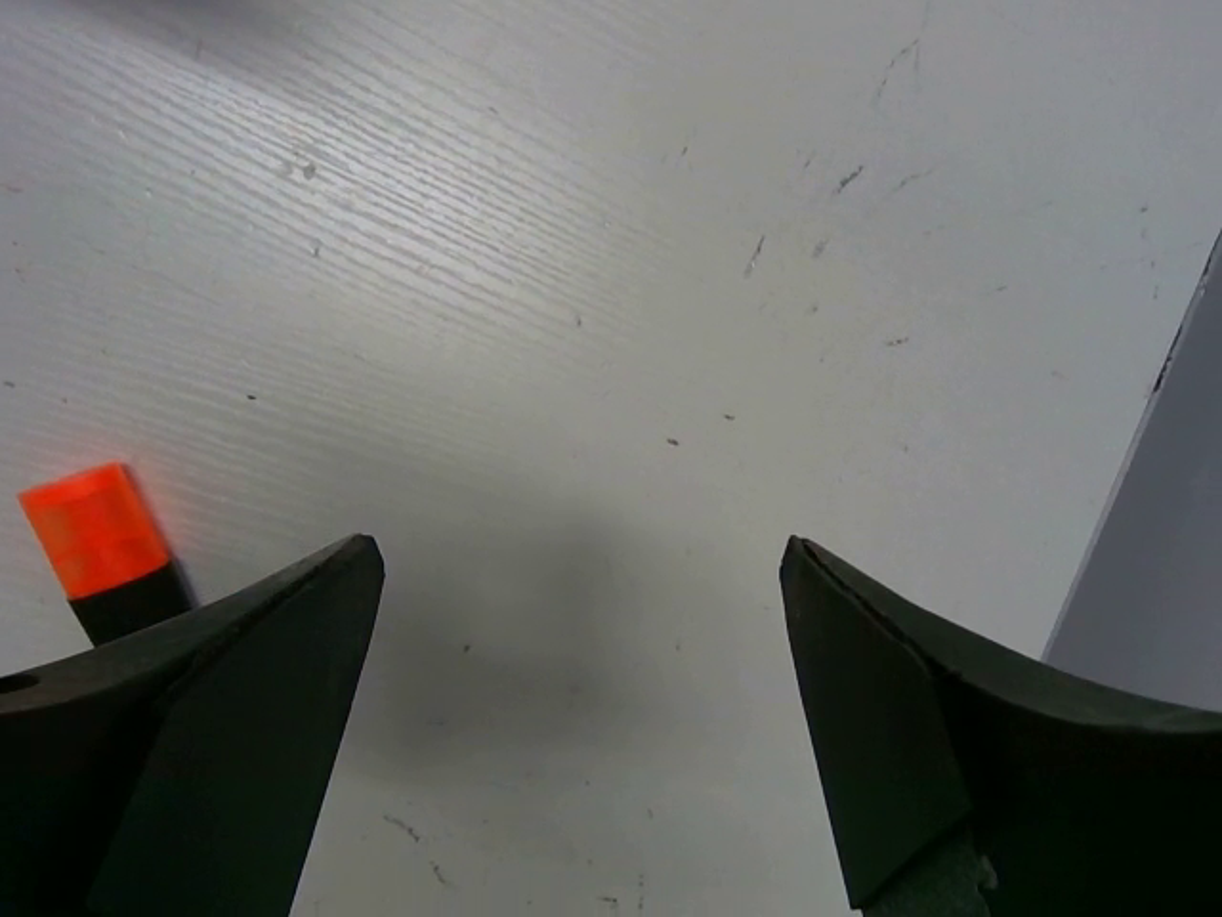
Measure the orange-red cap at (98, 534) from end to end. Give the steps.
Physical size ≈ 3.3 cm
Edge pixels: (69, 476), (123, 583)
Apparent size = √((123 - 69)² + (583 - 476)²) = 120 px
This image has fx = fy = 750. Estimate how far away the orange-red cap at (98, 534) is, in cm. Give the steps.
Depth = focal length × physical size / apparent size = 750 × 3.3 / 120 = 20.6 cm
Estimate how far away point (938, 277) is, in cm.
27.3
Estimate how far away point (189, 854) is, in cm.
8.3
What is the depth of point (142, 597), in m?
0.210
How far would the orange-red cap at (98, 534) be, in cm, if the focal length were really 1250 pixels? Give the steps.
Depth = focal length × physical size / apparent size = 1250 × 3.3 / 120 = 34.4 cm
